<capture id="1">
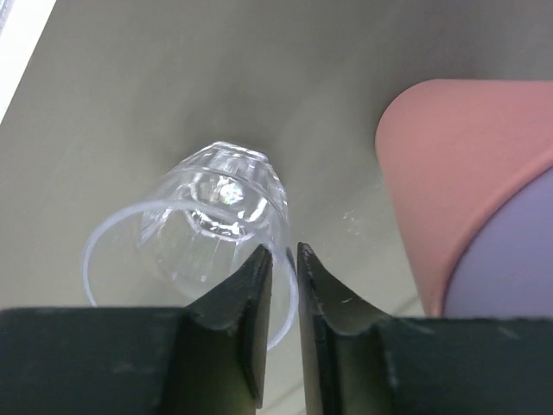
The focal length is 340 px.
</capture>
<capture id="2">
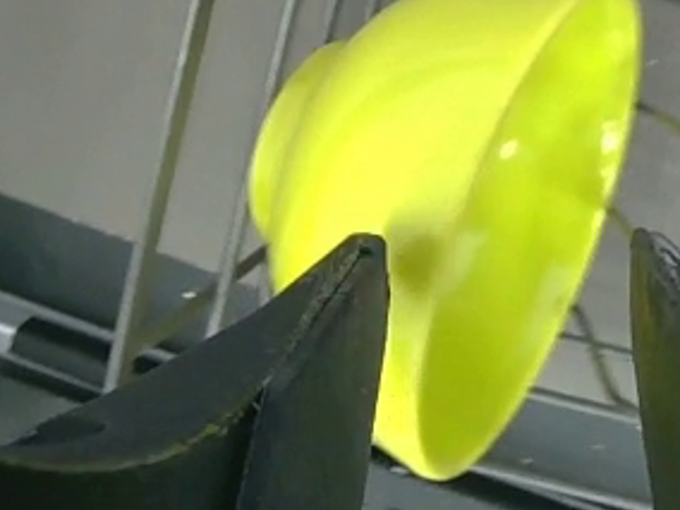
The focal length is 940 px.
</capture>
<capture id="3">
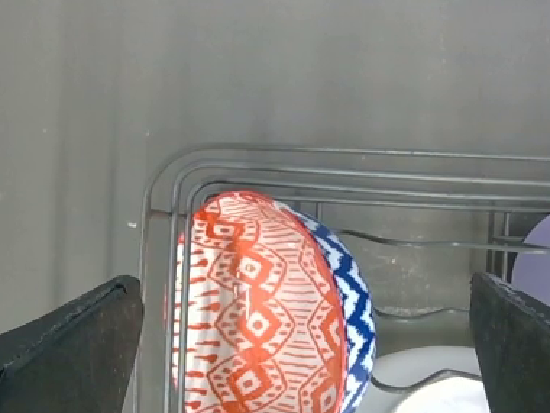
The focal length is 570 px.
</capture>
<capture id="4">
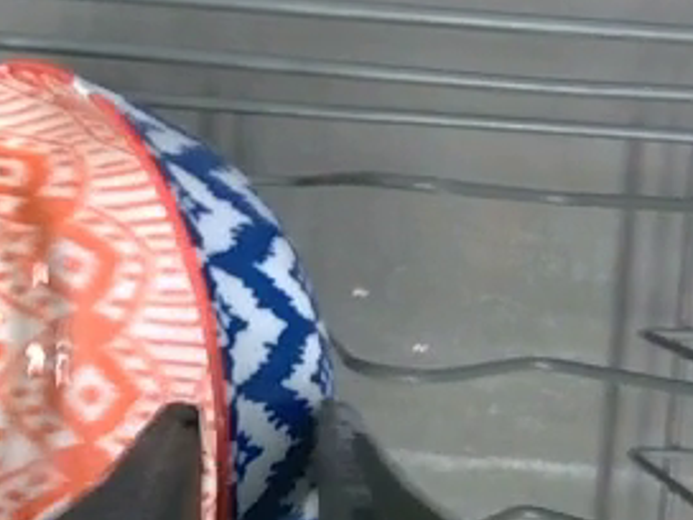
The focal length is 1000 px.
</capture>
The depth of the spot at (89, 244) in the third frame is 304 mm.
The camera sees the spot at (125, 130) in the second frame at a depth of 289 mm.
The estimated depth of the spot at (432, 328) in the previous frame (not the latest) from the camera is 330 mm.
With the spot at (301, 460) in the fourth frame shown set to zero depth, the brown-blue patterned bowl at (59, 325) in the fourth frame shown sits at 54 mm.
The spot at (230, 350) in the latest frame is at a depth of 129 mm.
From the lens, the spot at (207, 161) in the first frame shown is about 190 mm away.
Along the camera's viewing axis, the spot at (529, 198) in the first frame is 68 mm out.
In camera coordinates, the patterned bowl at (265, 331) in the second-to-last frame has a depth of 224 mm.
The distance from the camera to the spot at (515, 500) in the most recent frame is 266 mm.
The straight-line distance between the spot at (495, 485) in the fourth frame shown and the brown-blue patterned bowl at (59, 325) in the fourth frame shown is 128 mm.
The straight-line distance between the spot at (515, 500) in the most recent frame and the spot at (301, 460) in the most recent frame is 139 mm.
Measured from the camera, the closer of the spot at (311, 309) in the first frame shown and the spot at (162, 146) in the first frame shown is the spot at (311, 309) in the first frame shown.
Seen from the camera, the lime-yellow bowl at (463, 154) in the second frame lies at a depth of 152 mm.
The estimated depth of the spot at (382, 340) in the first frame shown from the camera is 32 mm.
